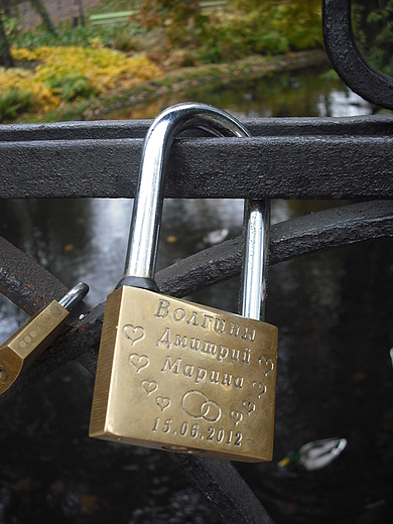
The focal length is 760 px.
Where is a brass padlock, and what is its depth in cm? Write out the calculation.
Location: (183, 339)
Endpoints: (174, 106), (189, 450)
Apparent size = √((189 - 174)² + (450 - 106)²) = 344 px
True size ≈ 11.5 cm
Depth = focal length × true size / apparent size = 760 × 11.5 / 344 = 25.4 cm
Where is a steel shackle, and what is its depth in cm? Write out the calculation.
Location: (155, 204)
Endpoints: (161, 113), (242, 314)
Apparent size = √((242 - 161)² + (314 - 113)²) = 217 px
True size ≈ 8.1 cm
Depth = focal length × true size / apparent size = 760 × 8.1 / 217 = 28.4 cm
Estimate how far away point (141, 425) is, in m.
0.238
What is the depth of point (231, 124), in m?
0.314
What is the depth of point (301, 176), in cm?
30.4
